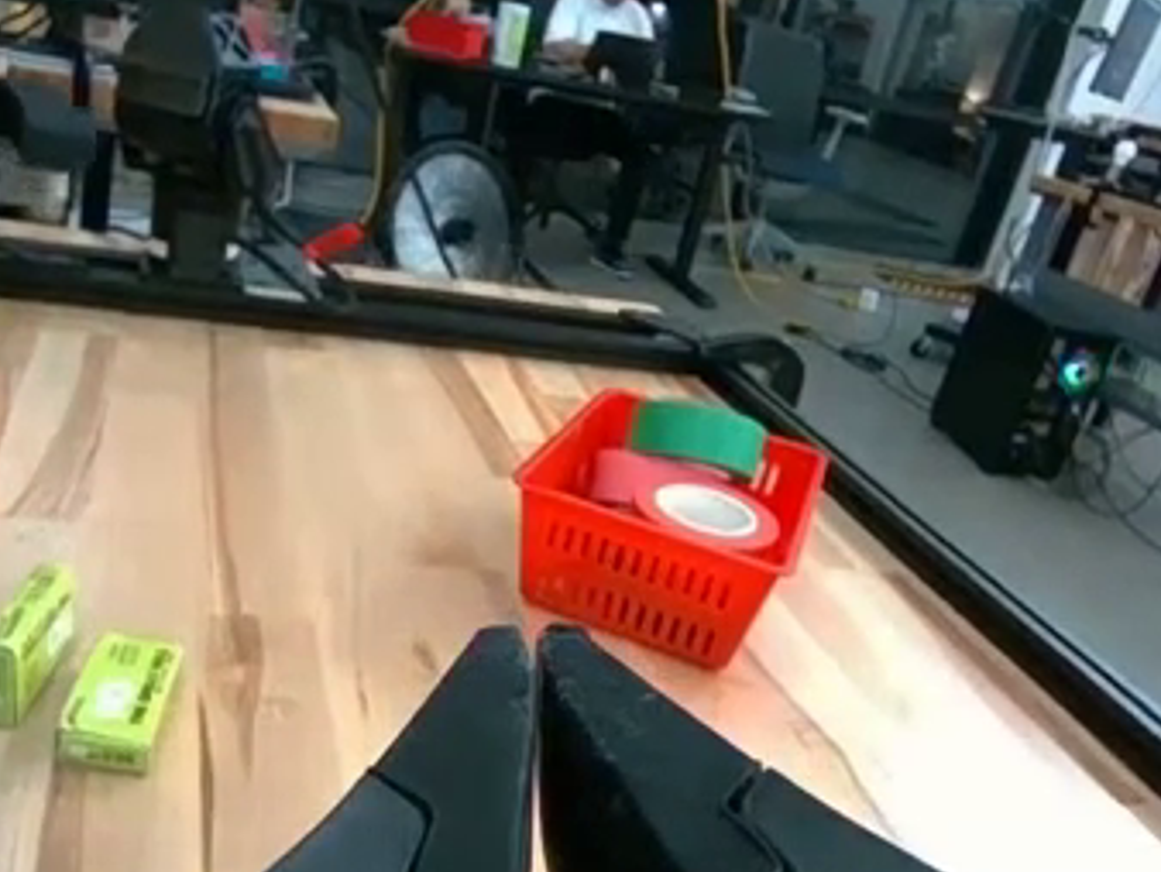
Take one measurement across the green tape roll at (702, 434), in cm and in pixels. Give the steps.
True size ≈ 5.9 cm
Opposite edges: (638, 418), (761, 451)
Apparent size = sqrt((761 - 638)^2 + (451 - 418)^2) = 127 px
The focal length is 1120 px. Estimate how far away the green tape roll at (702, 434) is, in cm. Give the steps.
Depth = focal length * true size / apparent size = 1120 * 5.9 / 127 = 52.0 cm
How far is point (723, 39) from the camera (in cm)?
316.6
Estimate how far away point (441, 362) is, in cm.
75.3
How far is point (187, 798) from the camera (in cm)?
33.7
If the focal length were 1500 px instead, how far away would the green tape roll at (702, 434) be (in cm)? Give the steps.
Depth = focal length * true size / apparent size = 1500 * 5.9 / 127 = 69.7 cm
